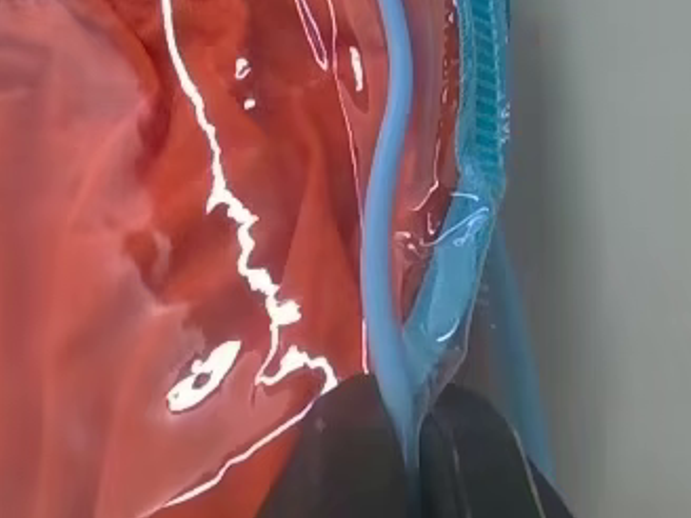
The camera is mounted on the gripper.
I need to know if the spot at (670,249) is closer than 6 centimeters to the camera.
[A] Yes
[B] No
B
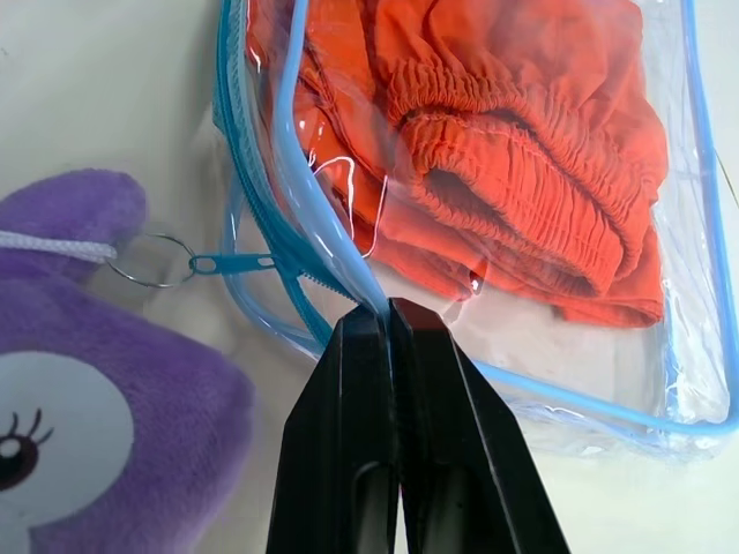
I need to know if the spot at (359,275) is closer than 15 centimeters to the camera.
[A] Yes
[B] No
A
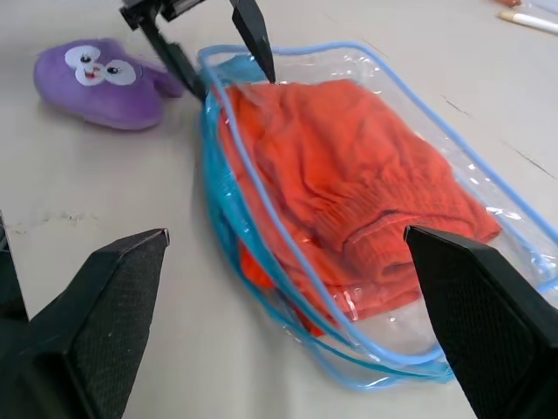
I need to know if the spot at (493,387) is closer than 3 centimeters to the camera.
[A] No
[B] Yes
A
